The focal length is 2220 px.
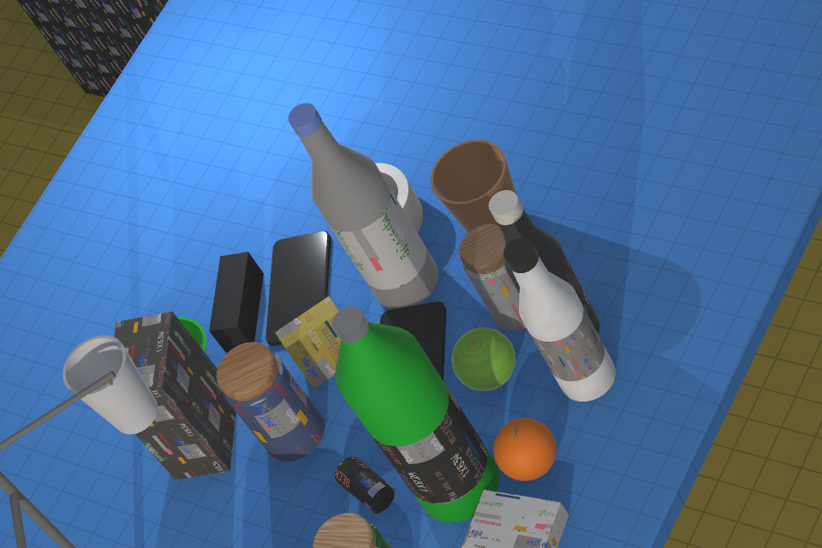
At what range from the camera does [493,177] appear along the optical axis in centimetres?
243.1

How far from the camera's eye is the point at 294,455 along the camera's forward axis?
2357 millimetres

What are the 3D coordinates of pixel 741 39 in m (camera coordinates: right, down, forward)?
(0.371, -0.263, 2.487)

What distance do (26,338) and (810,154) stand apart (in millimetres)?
937

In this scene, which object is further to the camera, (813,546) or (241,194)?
(813,546)

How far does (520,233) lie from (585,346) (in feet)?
0.444

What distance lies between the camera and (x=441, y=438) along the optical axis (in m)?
2.149

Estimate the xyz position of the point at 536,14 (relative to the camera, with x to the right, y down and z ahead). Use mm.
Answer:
(148, -306, 2622)

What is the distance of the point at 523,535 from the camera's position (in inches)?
85.93

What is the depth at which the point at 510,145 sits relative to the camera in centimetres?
251.9

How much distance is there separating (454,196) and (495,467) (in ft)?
1.076

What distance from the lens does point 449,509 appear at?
223.3 cm

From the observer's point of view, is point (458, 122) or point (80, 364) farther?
point (458, 122)

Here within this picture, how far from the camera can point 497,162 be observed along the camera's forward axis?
2401mm

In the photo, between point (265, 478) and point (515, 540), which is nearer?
point (515, 540)

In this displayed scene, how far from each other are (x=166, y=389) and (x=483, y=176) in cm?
42.9

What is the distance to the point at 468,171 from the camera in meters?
2.425
